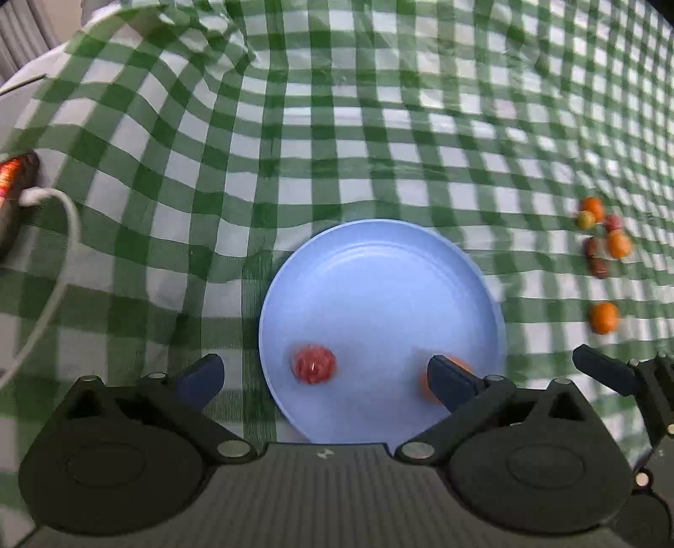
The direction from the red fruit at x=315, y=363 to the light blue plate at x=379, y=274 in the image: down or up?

Up.

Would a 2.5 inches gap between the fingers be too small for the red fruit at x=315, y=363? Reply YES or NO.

NO.

